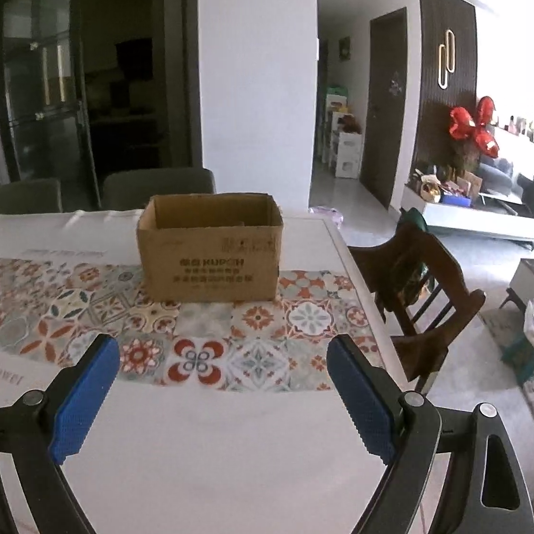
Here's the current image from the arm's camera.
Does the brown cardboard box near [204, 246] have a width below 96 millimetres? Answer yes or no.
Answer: No
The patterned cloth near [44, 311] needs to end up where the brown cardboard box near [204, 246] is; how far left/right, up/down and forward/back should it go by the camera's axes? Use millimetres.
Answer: Right by 321 millimetres, up by 125 millimetres, back by 37 millimetres
